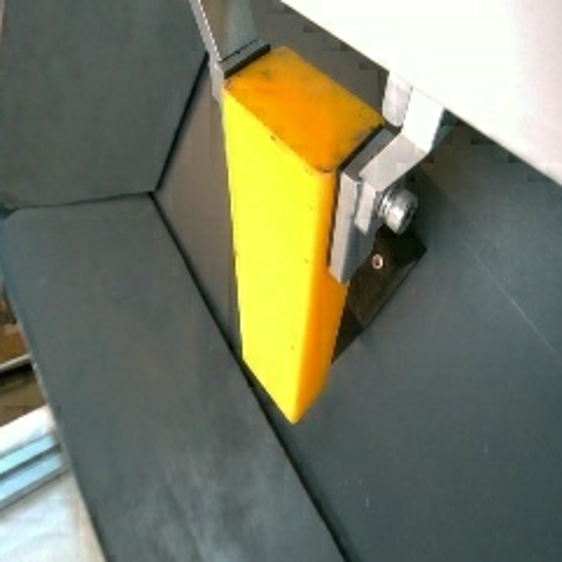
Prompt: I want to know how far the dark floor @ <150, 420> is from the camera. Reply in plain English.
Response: The range from the camera to the dark floor @ <150, 420> is 423 millimeters.

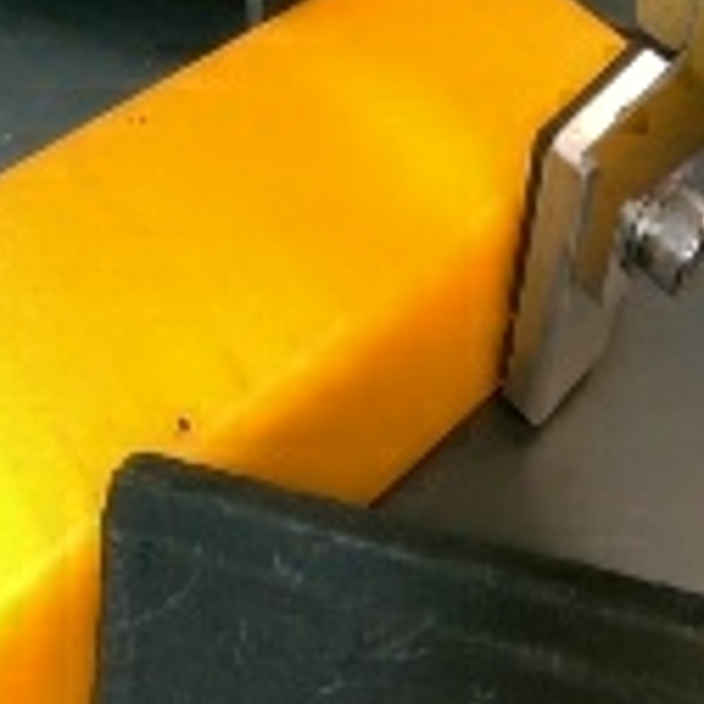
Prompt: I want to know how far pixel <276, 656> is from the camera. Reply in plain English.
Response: The range from the camera to pixel <276, 656> is 85 millimeters.

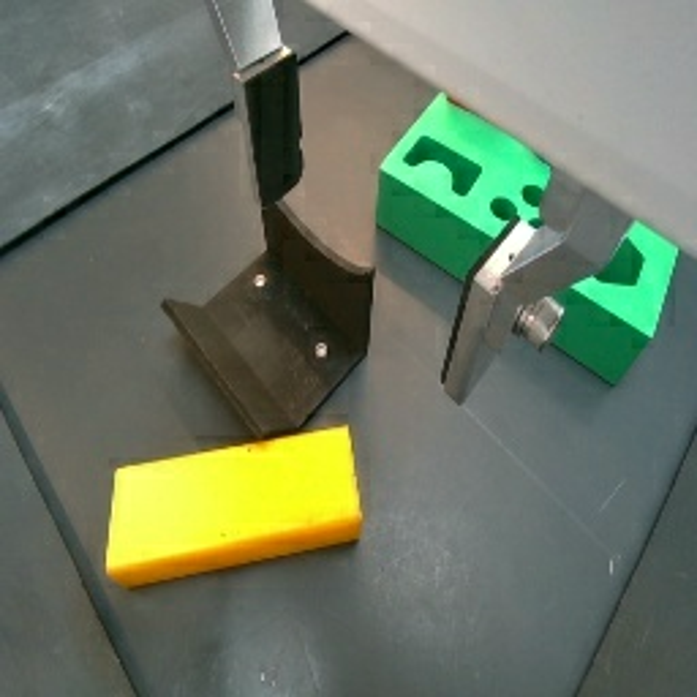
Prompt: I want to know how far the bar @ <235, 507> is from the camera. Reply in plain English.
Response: The range from the camera to the bar @ <235, 507> is 257 millimeters.

